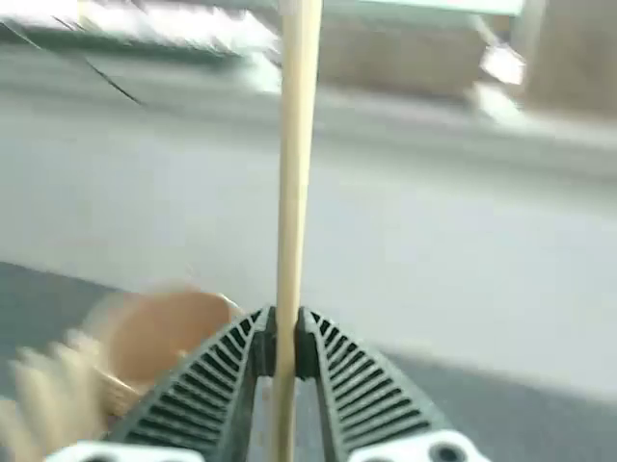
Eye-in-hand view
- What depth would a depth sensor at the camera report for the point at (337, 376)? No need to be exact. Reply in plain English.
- Roughly 10 cm.
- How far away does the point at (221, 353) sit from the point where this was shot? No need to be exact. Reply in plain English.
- Its depth is about 11 cm.
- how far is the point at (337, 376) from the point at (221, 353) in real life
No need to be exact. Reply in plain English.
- Straight line: 3 cm.
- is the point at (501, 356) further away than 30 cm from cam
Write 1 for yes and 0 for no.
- 1
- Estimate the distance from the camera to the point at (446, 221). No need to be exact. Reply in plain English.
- I'd estimate 44 cm.
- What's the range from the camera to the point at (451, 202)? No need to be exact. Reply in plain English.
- 43 cm from the camera.
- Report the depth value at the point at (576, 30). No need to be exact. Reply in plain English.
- Roughly 35 cm.
